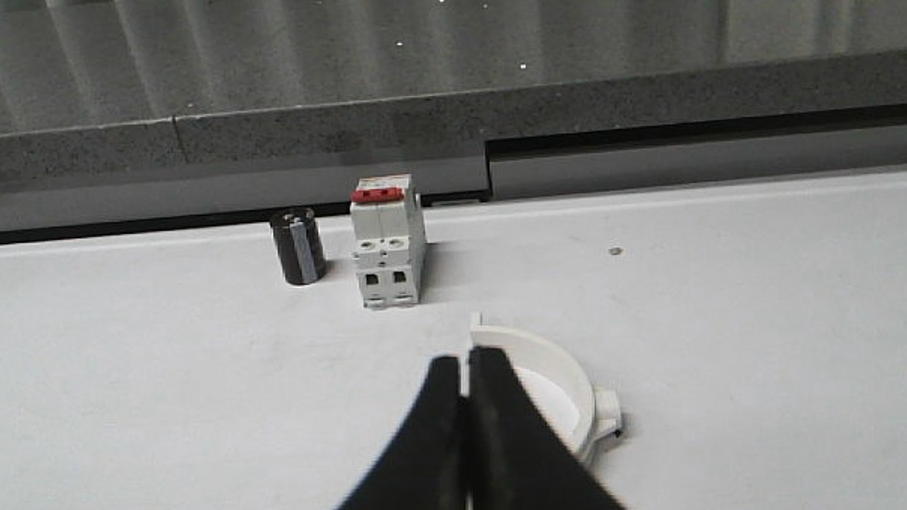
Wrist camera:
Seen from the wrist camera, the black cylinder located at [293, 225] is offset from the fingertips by 11.7 centimeters left.
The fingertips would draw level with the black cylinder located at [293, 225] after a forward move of 35.9 centimeters.
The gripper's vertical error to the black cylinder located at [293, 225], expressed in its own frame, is 11.4 centimeters down.
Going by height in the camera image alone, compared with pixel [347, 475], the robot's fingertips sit higher.
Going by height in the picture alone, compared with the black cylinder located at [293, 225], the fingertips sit lower.
